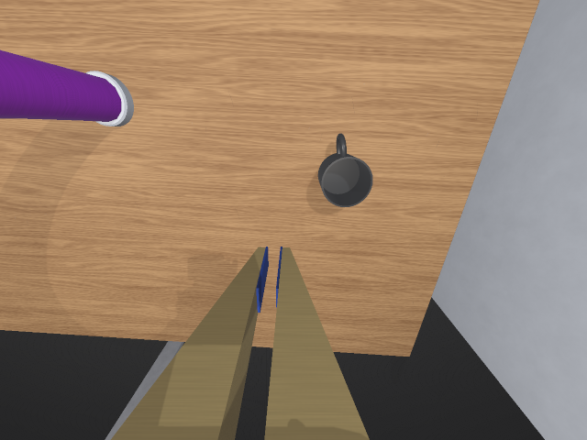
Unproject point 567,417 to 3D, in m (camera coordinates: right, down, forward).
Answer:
(0.573, 0.414, 0.449)

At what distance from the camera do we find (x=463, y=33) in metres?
0.355

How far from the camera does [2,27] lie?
14.68 inches

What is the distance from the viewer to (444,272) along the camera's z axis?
0.840 m

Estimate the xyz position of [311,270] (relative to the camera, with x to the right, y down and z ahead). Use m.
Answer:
(0.045, 0.128, 0.540)

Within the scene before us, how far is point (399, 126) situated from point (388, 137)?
0.083 feet

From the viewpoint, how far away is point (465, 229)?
0.747 meters

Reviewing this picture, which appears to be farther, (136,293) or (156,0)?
(136,293)

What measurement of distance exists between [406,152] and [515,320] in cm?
55.3

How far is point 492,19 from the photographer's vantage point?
1.138 ft

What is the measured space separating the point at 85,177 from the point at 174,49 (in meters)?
0.333

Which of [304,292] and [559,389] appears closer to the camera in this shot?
[304,292]

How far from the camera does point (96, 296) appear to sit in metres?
0.596

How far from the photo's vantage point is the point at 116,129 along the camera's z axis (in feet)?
1.410

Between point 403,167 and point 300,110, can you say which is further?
point 403,167

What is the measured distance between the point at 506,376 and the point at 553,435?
12.0 cm

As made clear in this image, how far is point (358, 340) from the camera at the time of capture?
0.624 m
